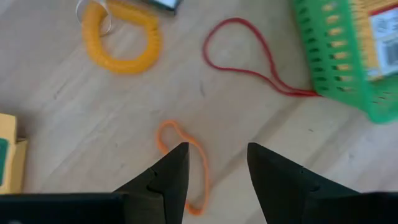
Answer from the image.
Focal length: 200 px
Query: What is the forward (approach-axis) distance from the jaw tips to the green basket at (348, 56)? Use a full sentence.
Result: Along where the gripper points, the separation between its tips and the green basket at (348, 56) is 1.7 centimetres.
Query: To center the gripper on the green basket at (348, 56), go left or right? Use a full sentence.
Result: To bring the tool in line with the green basket at (348, 56), nudge it right.
